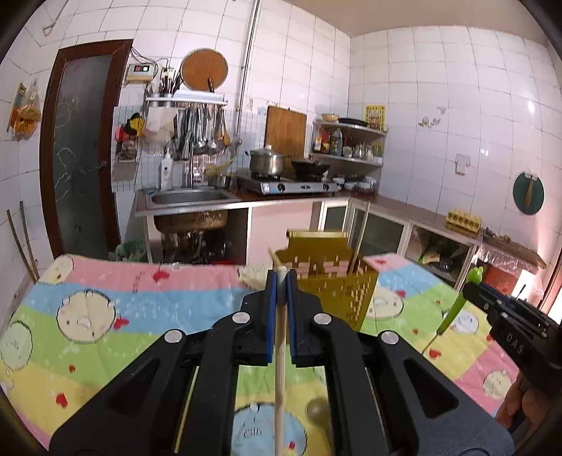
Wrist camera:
Please compare the spot at pixel <369, 131> and the spot at pixel <157, 206> and say which is nearer to the camera.
The spot at pixel <157, 206>
the depth at the spot at pixel <457, 141>? Round it.
131 cm
Need depth of the spot at pixel <261, 182> from the camera. Round it.
132 cm
Along the viewing direction, how far away is the spot at pixel <326, 44>? Round it.
174 cm
In three-dimensional space, how far apart are the spot at pixel <261, 182> and the spot at pixel <341, 227>? Round it.
83 cm
